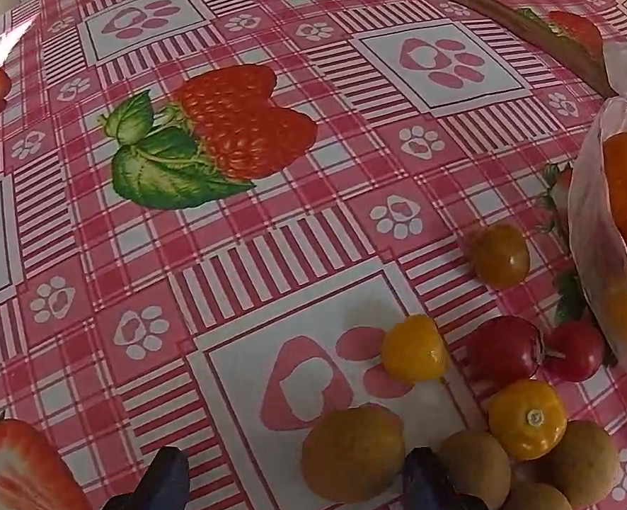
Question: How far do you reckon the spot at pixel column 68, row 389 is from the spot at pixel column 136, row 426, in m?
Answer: Just about 0.029 m.

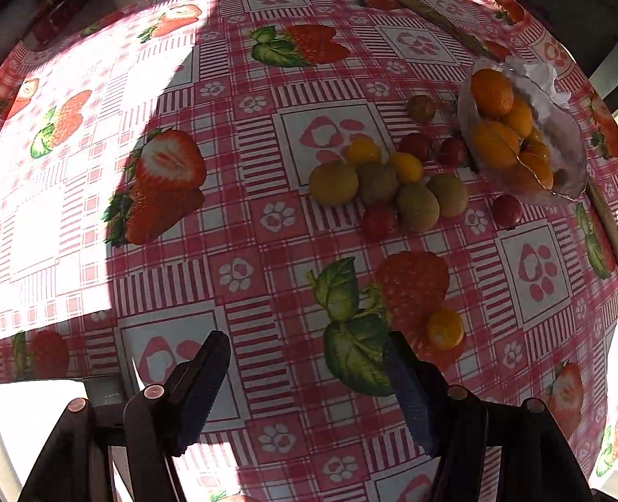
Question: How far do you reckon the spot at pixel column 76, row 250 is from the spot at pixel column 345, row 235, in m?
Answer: Just about 0.183 m.

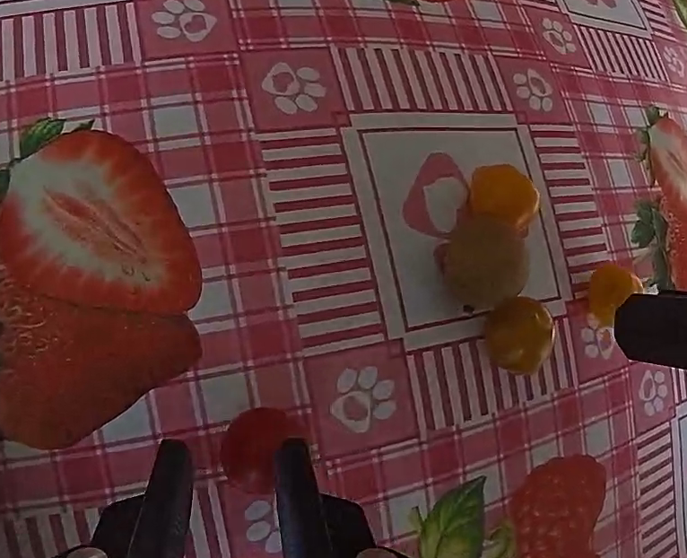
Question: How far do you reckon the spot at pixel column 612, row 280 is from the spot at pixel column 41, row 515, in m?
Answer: Just about 0.190 m.

